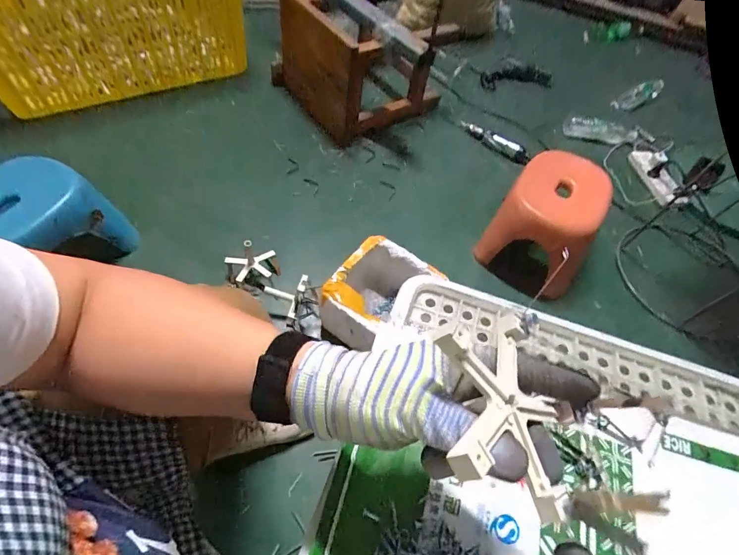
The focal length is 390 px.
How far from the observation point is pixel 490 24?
140.6 cm

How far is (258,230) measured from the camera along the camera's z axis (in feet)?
4.463

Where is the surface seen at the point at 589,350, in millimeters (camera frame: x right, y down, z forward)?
(239, 80, 425)

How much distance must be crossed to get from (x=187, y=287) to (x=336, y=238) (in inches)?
40.21

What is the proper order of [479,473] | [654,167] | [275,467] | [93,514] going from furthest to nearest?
[654,167]
[275,467]
[93,514]
[479,473]

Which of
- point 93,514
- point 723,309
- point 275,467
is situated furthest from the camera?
point 723,309

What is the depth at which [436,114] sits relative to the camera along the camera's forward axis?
3.988 ft

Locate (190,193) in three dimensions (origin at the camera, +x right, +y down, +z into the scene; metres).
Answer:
(-0.589, -0.278, 1.282)

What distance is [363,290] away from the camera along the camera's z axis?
892 millimetres

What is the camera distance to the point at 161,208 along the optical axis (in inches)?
52.51

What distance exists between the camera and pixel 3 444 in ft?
0.725

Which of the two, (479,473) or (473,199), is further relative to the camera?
(473,199)

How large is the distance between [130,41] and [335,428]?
1.458 meters

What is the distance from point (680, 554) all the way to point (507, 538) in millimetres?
144

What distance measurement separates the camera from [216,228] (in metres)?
1.331

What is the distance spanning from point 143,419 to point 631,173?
138.8 centimetres

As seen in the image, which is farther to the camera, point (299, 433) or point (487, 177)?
point (487, 177)

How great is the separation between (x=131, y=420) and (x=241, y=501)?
1.379 ft

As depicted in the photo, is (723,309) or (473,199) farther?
(473,199)

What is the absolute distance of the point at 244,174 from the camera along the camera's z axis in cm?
123.5

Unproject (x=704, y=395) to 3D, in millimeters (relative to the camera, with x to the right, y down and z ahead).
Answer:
(350, 123, 407)

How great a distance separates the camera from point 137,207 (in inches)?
53.10

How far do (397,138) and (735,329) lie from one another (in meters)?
1.031
